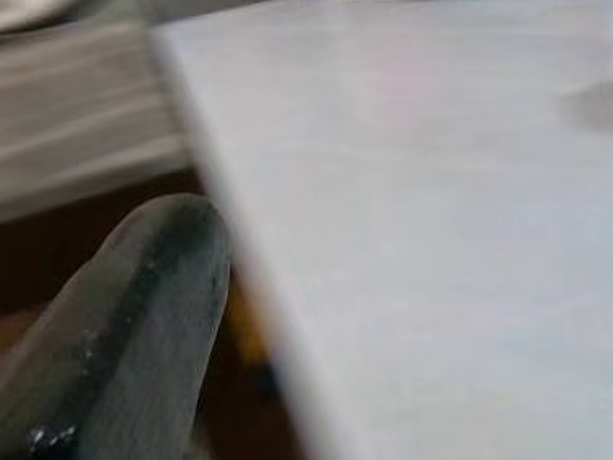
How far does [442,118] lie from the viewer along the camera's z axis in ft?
1.236

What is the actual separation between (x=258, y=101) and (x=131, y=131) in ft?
0.279

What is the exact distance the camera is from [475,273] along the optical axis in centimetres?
24.5

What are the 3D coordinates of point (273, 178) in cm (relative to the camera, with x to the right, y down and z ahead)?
(-1.7, -2.7, 35.0)

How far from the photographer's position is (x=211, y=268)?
9.7 centimetres

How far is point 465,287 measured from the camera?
23.9 cm

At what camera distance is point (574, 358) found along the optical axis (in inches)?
7.79

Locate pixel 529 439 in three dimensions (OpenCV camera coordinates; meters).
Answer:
(0.060, 0.057, 0.176)

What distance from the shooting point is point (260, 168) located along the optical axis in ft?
1.195

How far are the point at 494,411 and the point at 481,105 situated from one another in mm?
235

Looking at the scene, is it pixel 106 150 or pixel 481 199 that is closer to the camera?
pixel 481 199

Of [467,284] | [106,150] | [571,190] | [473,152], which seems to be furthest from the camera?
[106,150]

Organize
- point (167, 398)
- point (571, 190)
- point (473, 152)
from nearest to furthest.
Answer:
point (167, 398) < point (571, 190) < point (473, 152)

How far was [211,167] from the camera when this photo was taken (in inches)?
15.62

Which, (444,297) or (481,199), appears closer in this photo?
(444,297)

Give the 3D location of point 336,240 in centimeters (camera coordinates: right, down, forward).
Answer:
(1.3, 0.4, 28.4)

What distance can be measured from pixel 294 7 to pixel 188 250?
25.22 inches

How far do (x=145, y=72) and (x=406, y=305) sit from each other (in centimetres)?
39.8

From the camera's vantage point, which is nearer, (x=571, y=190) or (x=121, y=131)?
(x=571, y=190)

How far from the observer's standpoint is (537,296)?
22.7 centimetres

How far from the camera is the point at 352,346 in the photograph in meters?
0.225

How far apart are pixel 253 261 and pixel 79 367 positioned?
0.742 feet
